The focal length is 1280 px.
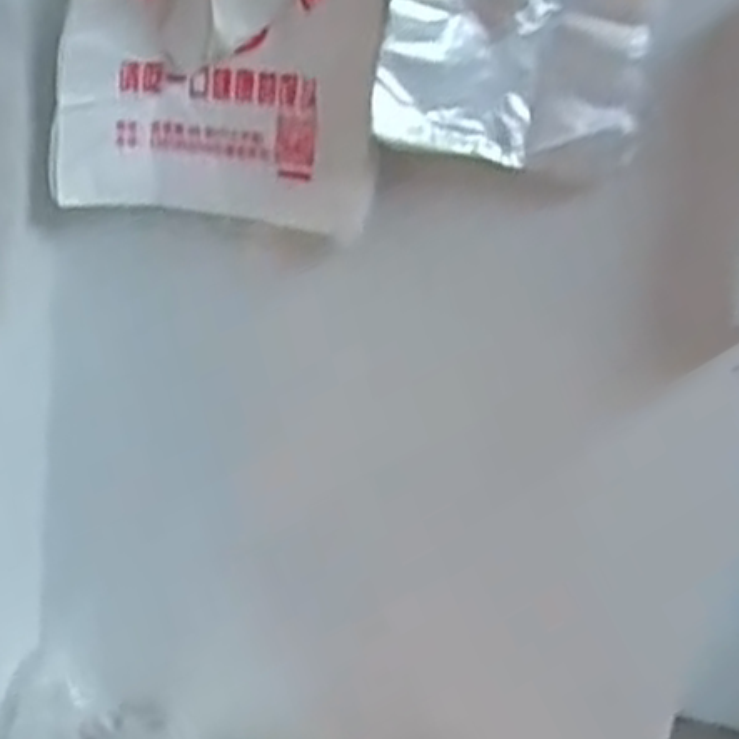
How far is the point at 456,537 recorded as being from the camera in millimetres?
1147

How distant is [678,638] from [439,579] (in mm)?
615

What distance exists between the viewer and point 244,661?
125.2 cm

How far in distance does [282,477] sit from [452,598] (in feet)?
0.62

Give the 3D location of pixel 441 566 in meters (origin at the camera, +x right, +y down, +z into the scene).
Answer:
(0.064, 0.178, 1.164)

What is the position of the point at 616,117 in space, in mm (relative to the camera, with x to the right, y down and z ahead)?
(172, -177, 916)

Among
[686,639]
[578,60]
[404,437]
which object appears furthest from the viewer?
[686,639]

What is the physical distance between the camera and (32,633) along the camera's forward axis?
1195 mm

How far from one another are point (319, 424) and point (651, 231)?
1.168 feet

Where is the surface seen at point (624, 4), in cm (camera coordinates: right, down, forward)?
(17.5, -25.2, 90.3)

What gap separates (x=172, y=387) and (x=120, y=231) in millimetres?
160

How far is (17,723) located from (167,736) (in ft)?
0.48

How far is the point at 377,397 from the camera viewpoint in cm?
112.4

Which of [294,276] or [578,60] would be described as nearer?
[578,60]

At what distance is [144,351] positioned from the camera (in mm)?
1189

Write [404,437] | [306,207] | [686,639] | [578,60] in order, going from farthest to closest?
[686,639], [404,437], [306,207], [578,60]

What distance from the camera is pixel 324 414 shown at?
1.16 metres

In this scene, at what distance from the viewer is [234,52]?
38.65 inches

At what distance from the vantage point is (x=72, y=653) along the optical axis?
1.25m

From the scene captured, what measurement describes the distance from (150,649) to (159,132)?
0.53 meters

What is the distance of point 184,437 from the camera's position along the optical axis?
121.3cm

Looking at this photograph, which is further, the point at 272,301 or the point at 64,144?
the point at 272,301

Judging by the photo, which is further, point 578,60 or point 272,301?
point 272,301
